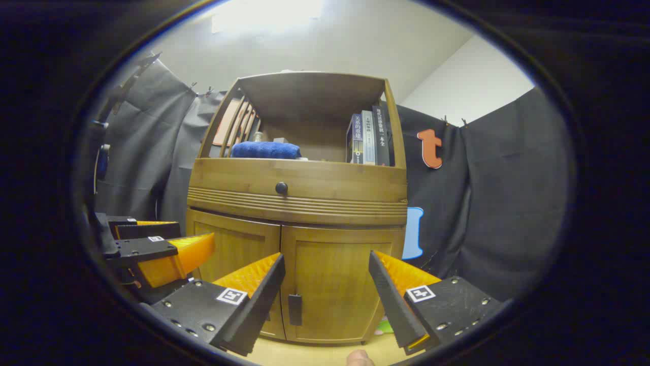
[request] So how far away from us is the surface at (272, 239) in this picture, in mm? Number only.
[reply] 302
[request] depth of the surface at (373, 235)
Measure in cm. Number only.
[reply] 30.6
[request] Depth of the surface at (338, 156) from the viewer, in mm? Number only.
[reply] 715
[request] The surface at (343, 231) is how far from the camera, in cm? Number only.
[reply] 30.7
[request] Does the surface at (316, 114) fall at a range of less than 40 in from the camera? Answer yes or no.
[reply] yes
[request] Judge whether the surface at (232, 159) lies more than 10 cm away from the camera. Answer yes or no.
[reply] yes
